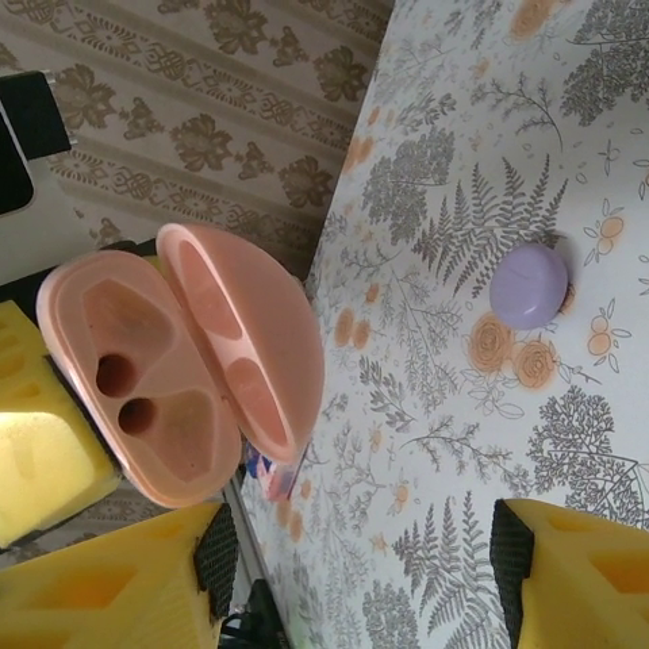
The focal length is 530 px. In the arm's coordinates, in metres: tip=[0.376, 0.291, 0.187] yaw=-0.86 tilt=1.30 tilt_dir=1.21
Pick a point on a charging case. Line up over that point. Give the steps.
Charging case: at (180, 386)
Spot straight below the gripper: right of the image
Gap right in the image ≈ -0.004 m
Gap up in the image ≈ 0.021 m
Image right, in the arm's axes = (cos(yaw), sin(yaw)) = (cos(-0.86), sin(-0.86)) = (0.652, -0.758)
Image up, in the arm's axes = (-sin(yaw), cos(yaw)) = (0.758, 0.652)
Move = gap right · image right + gap up · image up = -0.004 · (0.652, -0.758) + 0.021 · (0.758, 0.652) = (0.013, 0.017) m
New position = tip + move = (0.376, 0.291) + (0.013, 0.017) = (0.389, 0.308) m
Length of the move = √(0.013² + 0.017²) = 0.021 m
Already lined up (within 0.02 m)? 0.021 ≥ 0.02, so no
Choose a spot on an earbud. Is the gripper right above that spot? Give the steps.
Earbud: at (527, 284)
Spot straight below the gripper: right of the image
Gap right in the image ≈ -0.067 m
Gap up in the image ≈ 0.151 m
Image right, in the arm's axes = (cos(yaw), sin(yaw)) = (cos(-0.86), sin(-0.86)) = (0.652, -0.758)
Image up, in the arm's axes = (-sin(yaw), cos(yaw)) = (0.758, 0.652)
Move = gap right · image right + gap up · image up = -0.067 · (0.652, -0.758) + 0.151 · (0.758, 0.652) = (0.071, 0.149) m
New position = tip + move = (0.376, 0.291) + (0.071, 0.149) = (0.447, 0.440) m
Length of the move = √(0.071² + 0.149²) = 0.165 m
Lined up (within 0.02 m)? 0.165 ≥ 0.02, so no
